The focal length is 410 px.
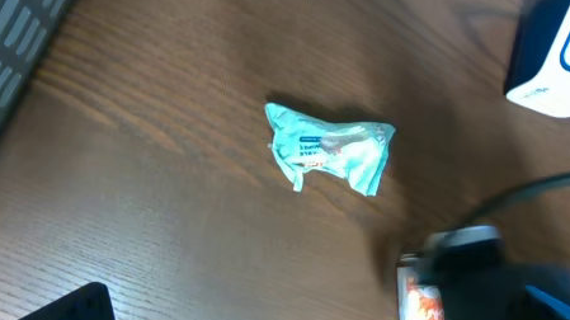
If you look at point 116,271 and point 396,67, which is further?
point 396,67

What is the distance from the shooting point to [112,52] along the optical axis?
356mm

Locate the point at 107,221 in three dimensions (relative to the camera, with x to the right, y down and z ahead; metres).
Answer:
(-0.148, 0.052, 0.351)

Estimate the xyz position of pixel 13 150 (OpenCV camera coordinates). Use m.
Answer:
(-0.217, -0.008, 0.338)

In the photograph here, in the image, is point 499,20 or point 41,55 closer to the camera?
point 41,55

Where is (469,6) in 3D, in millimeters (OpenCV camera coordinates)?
(198, -164, 432)

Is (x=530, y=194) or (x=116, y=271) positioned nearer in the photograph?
(x=116, y=271)

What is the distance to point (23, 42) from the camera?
27.1 cm

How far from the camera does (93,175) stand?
350mm

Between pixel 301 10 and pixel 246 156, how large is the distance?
0.487 ft

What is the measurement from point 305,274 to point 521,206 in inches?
9.95

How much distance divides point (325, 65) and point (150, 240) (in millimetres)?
225

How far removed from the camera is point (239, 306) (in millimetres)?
372

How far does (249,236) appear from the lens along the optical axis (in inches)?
14.79

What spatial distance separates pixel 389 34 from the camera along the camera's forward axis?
0.411 metres

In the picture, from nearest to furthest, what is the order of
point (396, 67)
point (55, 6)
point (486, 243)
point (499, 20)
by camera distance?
point (486, 243)
point (55, 6)
point (396, 67)
point (499, 20)

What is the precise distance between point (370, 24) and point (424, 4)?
0.221 ft

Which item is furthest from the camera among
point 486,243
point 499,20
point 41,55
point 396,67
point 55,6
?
point 499,20

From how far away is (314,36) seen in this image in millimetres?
394

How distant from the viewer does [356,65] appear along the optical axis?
40.2 centimetres

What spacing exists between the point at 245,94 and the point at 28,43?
0.549 ft

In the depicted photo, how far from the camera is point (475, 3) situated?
434 mm

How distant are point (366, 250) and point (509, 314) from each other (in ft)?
1.029
